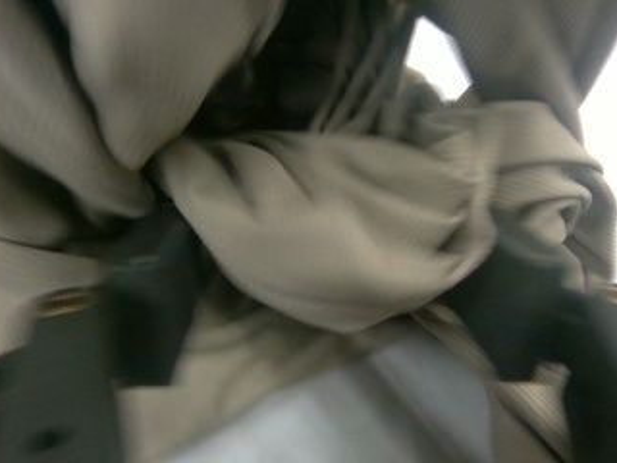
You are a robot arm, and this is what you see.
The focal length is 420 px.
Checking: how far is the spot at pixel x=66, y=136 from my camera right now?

69 mm.

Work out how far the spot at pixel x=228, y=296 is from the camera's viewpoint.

102 mm.

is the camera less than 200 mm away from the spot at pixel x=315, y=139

Yes.

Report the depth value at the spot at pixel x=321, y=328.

101 mm.

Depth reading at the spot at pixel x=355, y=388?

95 mm.

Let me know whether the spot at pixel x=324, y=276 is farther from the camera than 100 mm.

No.

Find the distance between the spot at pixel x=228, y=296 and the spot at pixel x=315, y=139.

43 mm.

